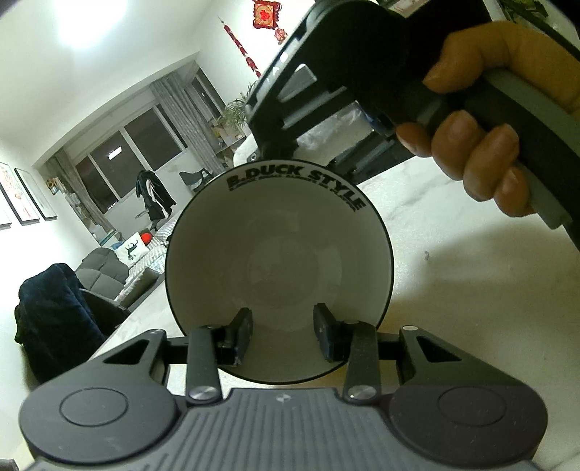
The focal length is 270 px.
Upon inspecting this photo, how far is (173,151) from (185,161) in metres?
0.304

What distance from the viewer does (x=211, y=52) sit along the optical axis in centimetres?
310.1

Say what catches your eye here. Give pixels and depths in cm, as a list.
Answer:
- bowl (279, 268): 15.2 cm
- marble tabletop (471, 290): 12.9 cm

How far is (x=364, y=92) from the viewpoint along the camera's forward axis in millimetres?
118

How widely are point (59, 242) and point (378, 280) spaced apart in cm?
302.6

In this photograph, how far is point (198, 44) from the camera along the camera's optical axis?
10.149 feet

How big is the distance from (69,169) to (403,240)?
16.516ft

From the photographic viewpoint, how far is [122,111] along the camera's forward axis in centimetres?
364.9

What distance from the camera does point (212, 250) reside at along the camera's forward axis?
141mm

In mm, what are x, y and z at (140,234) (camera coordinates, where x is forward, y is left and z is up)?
(3128, 1841, 223)

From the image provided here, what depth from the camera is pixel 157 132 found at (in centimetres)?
418.7

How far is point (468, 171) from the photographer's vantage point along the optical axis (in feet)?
0.336

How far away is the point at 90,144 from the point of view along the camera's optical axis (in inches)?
137.49

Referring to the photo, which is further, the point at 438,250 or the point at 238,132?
the point at 238,132

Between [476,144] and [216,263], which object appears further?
[216,263]

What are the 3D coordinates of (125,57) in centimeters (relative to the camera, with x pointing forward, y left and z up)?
(248.3, 217.0, 265.3)

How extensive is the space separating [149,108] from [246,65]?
221.9 centimetres

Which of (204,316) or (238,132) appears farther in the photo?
(238,132)
